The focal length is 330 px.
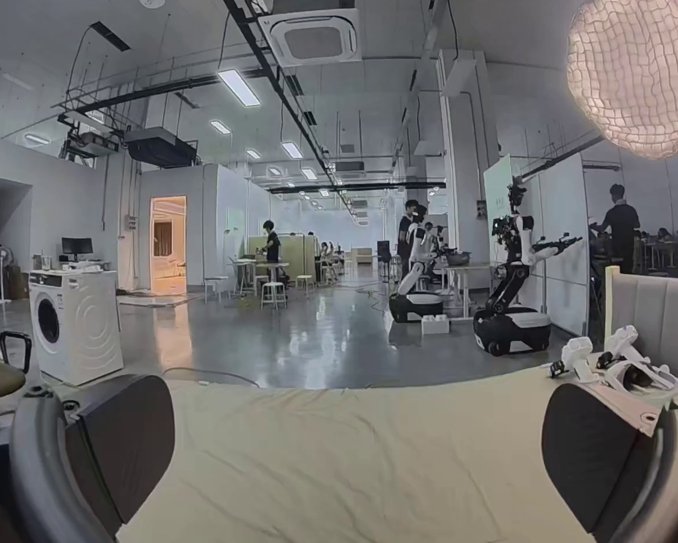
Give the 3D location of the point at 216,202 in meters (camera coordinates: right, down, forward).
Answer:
(-2.740, -1.479, 6.932)

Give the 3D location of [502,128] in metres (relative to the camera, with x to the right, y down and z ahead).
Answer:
(3.912, -3.356, 6.710)

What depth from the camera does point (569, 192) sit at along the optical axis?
260.1 centimetres

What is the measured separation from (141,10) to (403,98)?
20.710 ft

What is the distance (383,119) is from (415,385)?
7.513m

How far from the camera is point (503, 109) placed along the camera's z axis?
657.5 centimetres

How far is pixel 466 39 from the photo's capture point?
5.212 metres

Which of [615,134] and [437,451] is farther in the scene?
[615,134]

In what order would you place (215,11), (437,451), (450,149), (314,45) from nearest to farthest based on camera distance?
(437,451) → (314,45) → (215,11) → (450,149)

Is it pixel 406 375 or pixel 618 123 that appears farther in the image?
pixel 406 375

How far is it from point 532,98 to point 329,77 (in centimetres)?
509.6

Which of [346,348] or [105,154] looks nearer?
[346,348]

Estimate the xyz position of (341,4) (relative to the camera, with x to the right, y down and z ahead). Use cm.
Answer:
(-1.7, -257.5, 250.5)

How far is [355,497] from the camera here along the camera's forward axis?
2.001 feet

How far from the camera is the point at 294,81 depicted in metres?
7.004

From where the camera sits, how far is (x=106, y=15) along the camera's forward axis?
3.690 m

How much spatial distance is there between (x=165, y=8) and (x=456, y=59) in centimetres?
492.5

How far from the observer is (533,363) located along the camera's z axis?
236.2cm

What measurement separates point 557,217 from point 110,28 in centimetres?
782.8

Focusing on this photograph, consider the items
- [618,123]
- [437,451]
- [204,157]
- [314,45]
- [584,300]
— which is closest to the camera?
[437,451]

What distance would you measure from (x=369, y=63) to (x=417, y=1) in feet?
6.878

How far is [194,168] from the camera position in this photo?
275.49 inches

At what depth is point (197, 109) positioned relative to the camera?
7.070 metres
